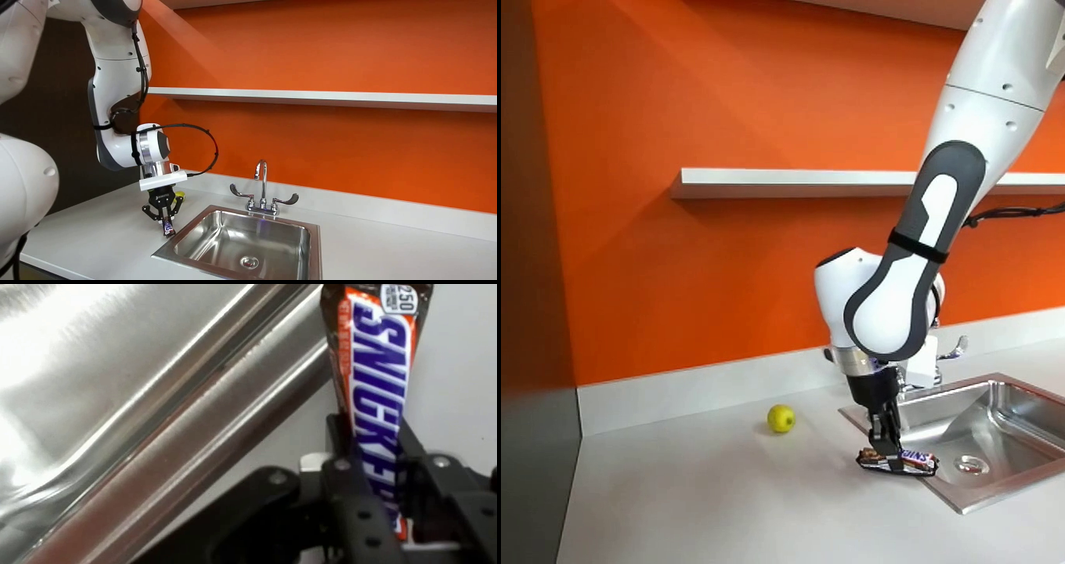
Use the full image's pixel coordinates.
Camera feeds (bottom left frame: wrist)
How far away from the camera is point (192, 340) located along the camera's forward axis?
0.296 meters

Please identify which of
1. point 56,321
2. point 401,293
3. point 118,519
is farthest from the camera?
point 56,321

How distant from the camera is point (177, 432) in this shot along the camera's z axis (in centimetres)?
20.7

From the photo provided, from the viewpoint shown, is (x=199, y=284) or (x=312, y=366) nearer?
(x=312, y=366)

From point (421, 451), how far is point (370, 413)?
0.022m

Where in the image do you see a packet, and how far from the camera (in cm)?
[382,363], 14.8 cm

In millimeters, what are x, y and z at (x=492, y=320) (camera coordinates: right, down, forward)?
(108, -46, 193)

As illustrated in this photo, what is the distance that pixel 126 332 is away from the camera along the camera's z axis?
314 mm

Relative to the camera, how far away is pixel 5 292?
0.330 m

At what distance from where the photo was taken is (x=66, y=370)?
1.074ft

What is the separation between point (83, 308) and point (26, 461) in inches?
4.51

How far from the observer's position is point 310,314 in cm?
19.1

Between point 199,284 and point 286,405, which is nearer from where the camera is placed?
point 286,405

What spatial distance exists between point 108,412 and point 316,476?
22.3cm

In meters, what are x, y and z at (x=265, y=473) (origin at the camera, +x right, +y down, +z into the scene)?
(0.005, 0.013, 0.123)

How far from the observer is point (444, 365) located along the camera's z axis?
7.82 inches

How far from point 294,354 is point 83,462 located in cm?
19.3

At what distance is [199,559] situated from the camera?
9.5 centimetres
